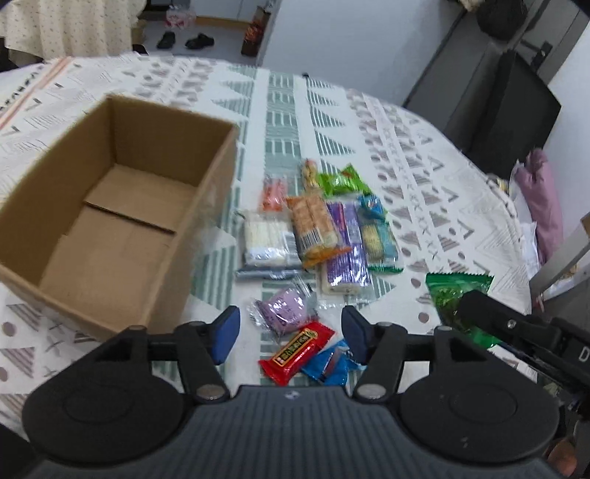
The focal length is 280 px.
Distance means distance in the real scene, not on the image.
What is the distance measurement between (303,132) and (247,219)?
0.231 meters

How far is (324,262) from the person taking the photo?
0.886ft

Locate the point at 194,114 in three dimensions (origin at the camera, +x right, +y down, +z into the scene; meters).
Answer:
(-0.087, -0.118, 0.217)

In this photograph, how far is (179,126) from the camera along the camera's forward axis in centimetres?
22.7

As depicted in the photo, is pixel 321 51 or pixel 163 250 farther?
pixel 321 51

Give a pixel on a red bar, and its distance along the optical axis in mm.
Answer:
(297, 349), 216 mm

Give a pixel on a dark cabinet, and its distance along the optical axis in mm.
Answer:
(508, 110), 496 mm

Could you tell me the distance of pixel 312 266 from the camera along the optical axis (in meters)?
0.272

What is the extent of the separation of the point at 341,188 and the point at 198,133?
0.617ft

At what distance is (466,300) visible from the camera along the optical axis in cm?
12.1

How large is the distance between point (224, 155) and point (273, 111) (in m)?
0.286

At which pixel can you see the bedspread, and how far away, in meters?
(405, 155), 0.475 meters

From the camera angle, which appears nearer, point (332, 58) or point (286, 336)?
point (286, 336)

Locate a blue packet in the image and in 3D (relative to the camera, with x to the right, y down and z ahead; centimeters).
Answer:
(328,366), at (3.1, 10.4, 21.7)

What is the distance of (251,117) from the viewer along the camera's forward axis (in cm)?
41.1

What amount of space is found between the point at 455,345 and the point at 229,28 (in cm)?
268.3

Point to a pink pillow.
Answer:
[542, 206]

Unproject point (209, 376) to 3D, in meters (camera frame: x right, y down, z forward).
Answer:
(-0.022, 0.035, 0.066)

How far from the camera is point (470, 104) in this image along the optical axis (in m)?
0.560

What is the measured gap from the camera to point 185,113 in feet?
0.711

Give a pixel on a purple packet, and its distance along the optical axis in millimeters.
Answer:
(285, 309), 228 millimeters

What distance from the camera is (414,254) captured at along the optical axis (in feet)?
1.106

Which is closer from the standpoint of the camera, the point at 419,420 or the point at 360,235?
the point at 419,420
